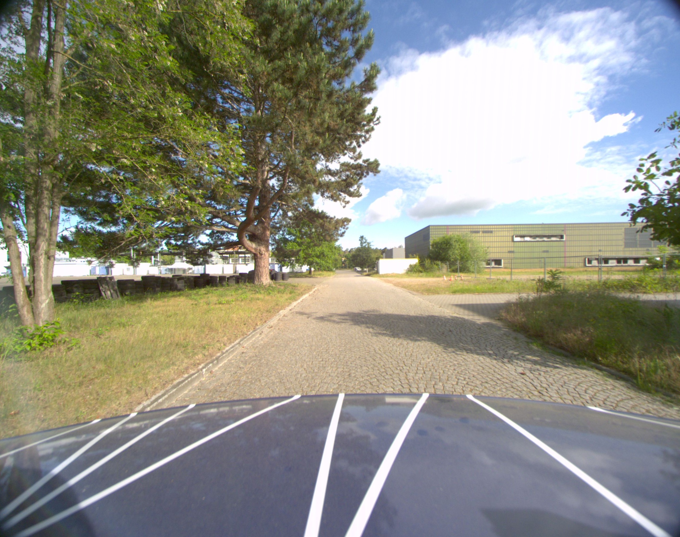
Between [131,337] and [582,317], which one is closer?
[131,337]

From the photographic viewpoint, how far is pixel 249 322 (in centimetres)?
677

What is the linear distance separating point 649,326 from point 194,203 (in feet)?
33.0

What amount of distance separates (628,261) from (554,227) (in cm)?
1762

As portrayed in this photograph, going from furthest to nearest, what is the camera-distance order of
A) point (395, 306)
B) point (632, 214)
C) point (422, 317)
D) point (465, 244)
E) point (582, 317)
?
point (465, 244)
point (395, 306)
point (422, 317)
point (582, 317)
point (632, 214)

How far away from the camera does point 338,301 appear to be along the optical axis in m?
12.0

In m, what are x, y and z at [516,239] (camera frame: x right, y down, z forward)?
(38.01, -6.22, 53.23)

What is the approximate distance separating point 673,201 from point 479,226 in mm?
56760

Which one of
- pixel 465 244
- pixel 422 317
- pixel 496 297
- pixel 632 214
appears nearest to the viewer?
pixel 632 214

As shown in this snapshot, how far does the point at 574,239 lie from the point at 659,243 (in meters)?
67.2

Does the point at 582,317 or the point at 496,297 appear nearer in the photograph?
the point at 582,317

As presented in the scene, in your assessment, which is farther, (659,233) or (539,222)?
(539,222)

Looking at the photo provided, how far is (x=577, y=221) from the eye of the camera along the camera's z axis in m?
53.1

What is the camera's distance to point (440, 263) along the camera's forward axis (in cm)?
3710

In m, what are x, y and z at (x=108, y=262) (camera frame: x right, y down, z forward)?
(-8.42, -0.24, 9.15)

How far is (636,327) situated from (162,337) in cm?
1007

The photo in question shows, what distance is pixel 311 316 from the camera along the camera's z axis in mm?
8599

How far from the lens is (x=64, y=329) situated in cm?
475

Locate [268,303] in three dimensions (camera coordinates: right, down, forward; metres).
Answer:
(-2.77, 1.36, 9.70)

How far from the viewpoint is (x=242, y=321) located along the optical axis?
22.3ft

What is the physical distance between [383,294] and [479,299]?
16.4ft

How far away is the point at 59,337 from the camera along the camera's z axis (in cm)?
461

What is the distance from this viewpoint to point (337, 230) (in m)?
20.6
